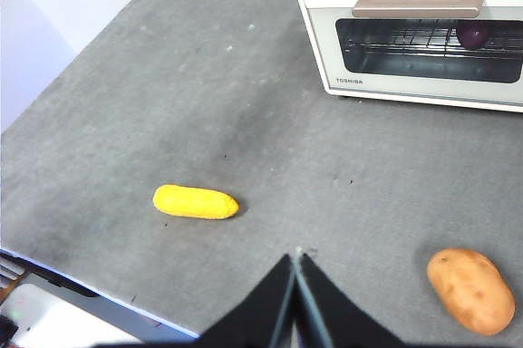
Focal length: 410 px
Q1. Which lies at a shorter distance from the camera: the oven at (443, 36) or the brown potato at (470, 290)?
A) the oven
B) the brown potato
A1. B

